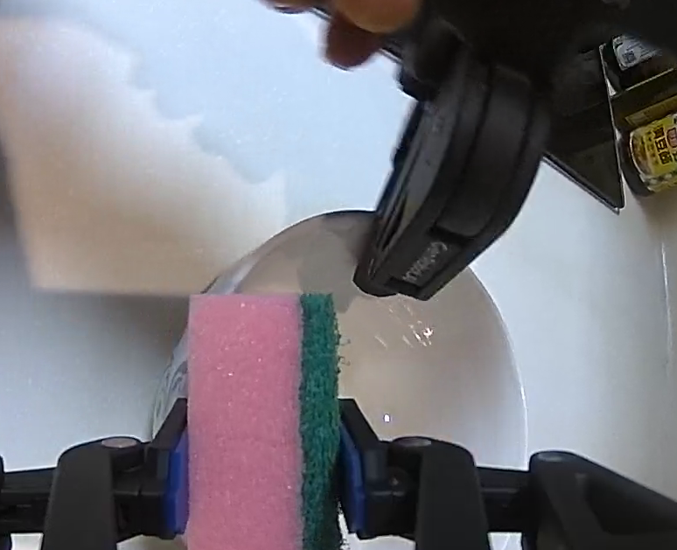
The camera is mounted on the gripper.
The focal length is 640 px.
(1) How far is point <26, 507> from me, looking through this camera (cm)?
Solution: 8.4
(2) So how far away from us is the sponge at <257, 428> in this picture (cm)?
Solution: 11.4
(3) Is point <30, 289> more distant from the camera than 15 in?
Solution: No.
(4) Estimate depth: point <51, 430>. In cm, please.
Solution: 17.7
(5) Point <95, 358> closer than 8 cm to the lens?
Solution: No.
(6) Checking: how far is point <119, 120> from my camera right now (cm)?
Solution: 21.2
